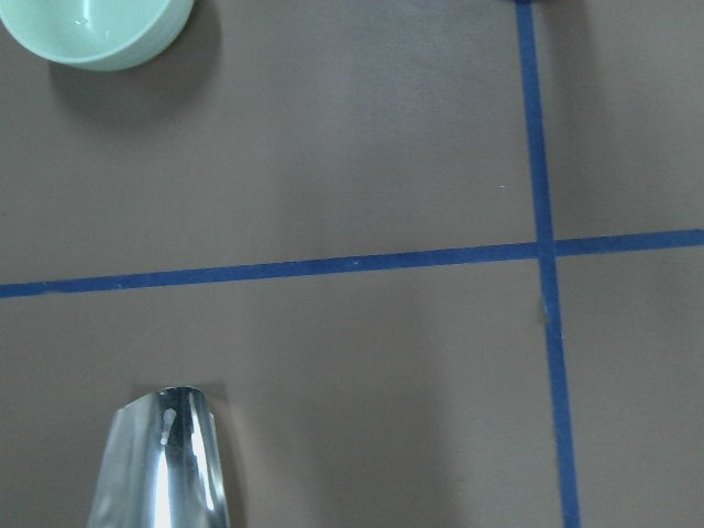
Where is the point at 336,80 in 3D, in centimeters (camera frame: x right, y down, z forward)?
(-1.2, -12.2, 34.1)

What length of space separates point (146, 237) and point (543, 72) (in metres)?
0.29

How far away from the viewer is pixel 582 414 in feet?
1.01

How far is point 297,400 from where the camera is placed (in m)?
0.34

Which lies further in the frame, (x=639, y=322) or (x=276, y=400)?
(x=276, y=400)

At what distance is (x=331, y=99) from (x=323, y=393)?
7.69 inches

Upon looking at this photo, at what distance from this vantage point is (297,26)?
0.35 m

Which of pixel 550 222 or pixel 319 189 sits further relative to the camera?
pixel 319 189

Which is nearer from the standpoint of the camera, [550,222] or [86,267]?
[550,222]

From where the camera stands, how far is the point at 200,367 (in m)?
0.35

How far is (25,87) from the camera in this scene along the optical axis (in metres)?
0.38

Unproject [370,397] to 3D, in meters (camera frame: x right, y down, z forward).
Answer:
(0.011, 0.087, 0.328)

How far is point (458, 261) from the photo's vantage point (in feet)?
1.06

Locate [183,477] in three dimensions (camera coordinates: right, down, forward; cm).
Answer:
(-10.8, 13.6, 32.1)

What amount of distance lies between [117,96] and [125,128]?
2.5 cm

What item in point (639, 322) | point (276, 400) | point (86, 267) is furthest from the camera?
point (86, 267)

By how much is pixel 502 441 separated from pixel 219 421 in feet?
0.61

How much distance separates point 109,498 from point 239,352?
0.394 feet

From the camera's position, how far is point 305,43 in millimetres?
347

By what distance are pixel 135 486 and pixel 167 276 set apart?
0.14 metres

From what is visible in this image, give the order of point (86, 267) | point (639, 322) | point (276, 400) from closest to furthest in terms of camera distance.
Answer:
1. point (639, 322)
2. point (276, 400)
3. point (86, 267)

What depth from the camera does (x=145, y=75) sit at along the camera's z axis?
36.5cm

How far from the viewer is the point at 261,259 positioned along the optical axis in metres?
0.34
